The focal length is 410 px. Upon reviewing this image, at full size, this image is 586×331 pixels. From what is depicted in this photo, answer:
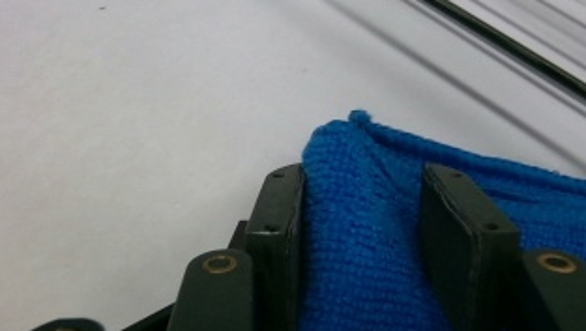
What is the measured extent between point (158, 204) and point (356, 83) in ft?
0.244

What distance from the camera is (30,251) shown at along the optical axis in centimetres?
11.7

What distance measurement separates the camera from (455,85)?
13.7cm

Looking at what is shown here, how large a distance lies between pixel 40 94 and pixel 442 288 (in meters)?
0.135

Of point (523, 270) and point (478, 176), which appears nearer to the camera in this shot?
point (523, 270)

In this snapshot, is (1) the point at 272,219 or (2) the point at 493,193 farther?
(2) the point at 493,193

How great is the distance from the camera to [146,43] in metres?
0.147

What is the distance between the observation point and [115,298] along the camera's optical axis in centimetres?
11.1

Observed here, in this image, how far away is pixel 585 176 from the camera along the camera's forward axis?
116 mm

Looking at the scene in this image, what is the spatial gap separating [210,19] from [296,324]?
0.379 ft

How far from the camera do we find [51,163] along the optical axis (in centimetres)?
12.8

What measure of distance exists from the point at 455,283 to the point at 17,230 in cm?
11.6

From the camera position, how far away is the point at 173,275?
11.3 cm

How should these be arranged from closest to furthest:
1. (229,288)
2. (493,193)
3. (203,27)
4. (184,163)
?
(229,288) < (493,193) < (184,163) < (203,27)

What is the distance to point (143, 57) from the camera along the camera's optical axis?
5.70 inches

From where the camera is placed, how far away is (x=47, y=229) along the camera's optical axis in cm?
12.0

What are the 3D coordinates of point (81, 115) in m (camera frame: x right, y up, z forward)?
(-0.067, 0.016, 0.135)

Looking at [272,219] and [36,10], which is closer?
[272,219]

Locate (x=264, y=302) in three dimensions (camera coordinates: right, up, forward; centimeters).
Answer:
(-0.5, -2.4, 7.3)

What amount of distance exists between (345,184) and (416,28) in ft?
0.277

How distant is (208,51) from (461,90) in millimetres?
89

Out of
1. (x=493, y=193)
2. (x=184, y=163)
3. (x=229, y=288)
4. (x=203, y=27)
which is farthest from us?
(x=203, y=27)

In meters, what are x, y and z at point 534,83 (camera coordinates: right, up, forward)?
(0.086, 0.029, 0.137)
